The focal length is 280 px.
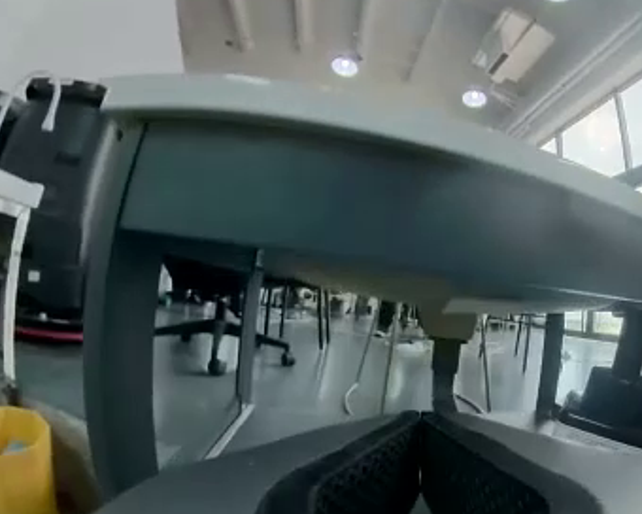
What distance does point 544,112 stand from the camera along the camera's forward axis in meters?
4.27

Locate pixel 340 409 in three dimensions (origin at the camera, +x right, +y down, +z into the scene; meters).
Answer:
(0.041, 0.467, 0.824)

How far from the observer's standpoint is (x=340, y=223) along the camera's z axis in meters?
0.18

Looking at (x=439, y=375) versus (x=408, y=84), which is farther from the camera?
(x=408, y=84)

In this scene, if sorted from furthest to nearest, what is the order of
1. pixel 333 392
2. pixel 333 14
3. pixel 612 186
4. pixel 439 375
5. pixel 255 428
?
pixel 333 14 > pixel 333 392 > pixel 255 428 > pixel 439 375 > pixel 612 186

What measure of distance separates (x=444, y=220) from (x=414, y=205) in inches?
0.92

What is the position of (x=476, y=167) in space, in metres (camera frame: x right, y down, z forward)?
(0.106, -0.067, 0.177)

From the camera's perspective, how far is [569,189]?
169 mm

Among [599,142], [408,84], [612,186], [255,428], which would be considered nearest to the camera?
[612,186]

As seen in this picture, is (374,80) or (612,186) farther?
(374,80)

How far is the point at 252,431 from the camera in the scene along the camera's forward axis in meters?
0.41

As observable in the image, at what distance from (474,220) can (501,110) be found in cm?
742.0

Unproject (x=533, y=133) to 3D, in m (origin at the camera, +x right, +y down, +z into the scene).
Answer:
(4.298, -2.793, 4.683)

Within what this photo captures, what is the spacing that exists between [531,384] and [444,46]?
6316mm

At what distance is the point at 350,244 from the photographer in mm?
183

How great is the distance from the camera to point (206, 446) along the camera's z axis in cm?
35.3

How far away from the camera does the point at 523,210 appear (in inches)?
6.87

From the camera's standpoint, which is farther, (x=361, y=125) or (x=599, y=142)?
(x=599, y=142)

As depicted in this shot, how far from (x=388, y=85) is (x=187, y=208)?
718.5cm

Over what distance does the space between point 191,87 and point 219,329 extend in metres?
1.24

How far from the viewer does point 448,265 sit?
7.03 inches

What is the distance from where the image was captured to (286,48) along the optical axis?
601.1 centimetres

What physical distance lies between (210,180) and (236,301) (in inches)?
47.07
